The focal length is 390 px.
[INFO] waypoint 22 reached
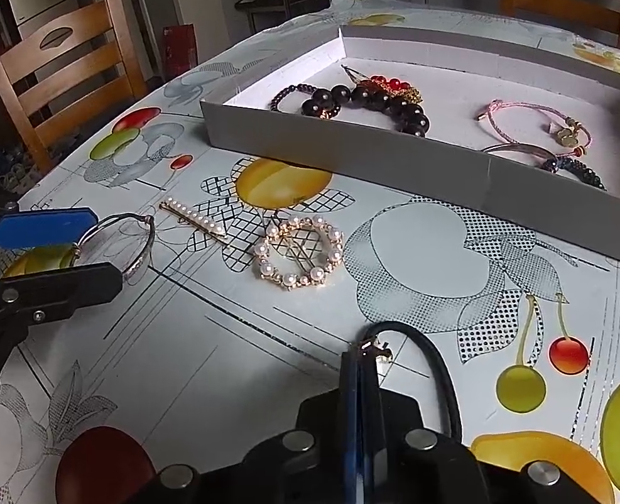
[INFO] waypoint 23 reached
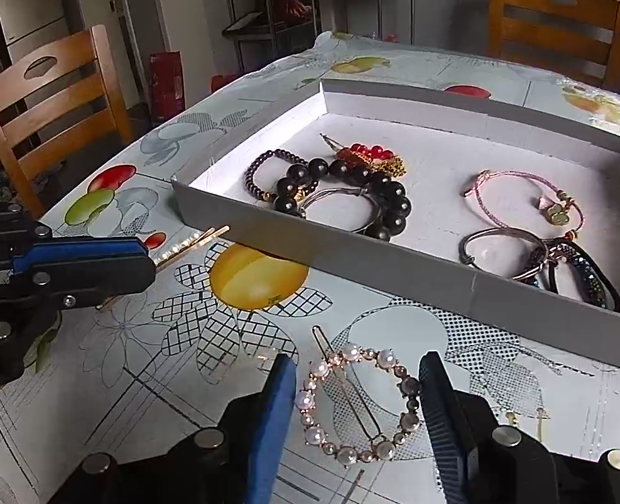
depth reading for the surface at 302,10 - 222.2 cm
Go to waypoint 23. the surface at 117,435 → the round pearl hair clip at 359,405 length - 11.3 cm
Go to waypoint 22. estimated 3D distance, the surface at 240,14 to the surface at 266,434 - 269.8 cm
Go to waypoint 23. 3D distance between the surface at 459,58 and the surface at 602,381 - 48.9 cm
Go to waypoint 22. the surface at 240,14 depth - 220.6 cm
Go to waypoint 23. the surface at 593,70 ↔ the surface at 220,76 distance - 214.6 cm
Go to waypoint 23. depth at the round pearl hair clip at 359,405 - 14.9 cm
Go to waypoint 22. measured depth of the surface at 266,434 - 12.3 cm
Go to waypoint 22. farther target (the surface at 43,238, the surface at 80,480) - the surface at 43,238
